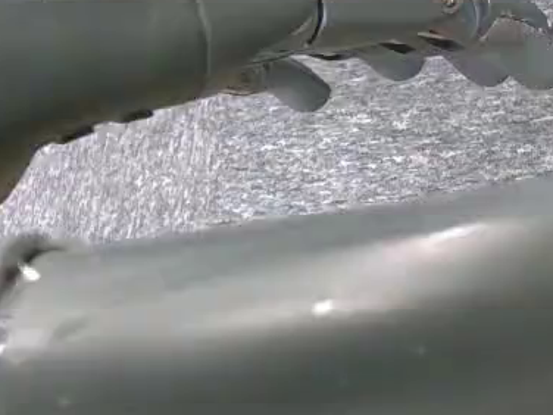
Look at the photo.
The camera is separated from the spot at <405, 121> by 688mm.
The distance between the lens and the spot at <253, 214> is 751mm.
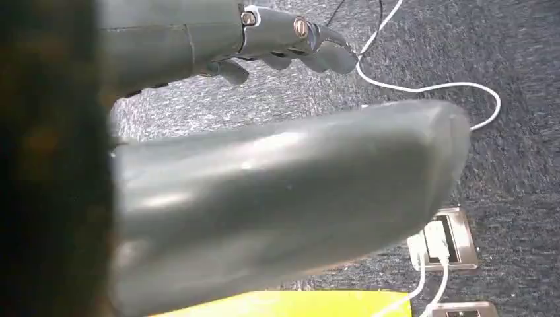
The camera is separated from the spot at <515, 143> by 505mm.
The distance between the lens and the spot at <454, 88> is 569mm.
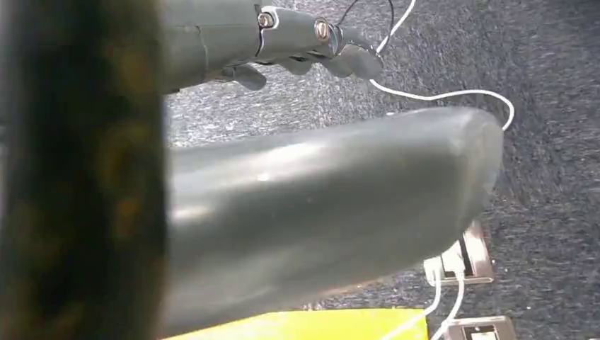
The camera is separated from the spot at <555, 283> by 466mm.
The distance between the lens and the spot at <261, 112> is 709mm.
